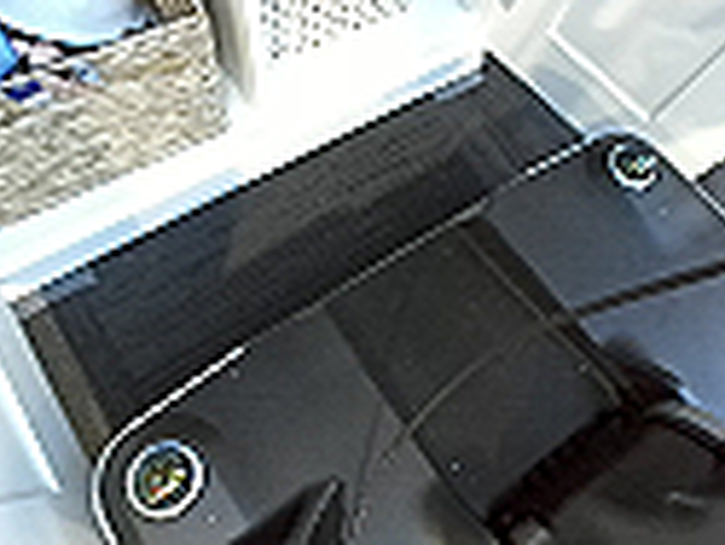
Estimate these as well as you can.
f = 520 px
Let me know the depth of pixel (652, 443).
361 millimetres.

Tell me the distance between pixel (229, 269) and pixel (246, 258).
29 millimetres.

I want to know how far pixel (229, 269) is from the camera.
732 millimetres.

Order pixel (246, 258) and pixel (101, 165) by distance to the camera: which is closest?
Pixel (101, 165).

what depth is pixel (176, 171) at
688 millimetres.

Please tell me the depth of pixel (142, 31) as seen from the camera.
689 millimetres.

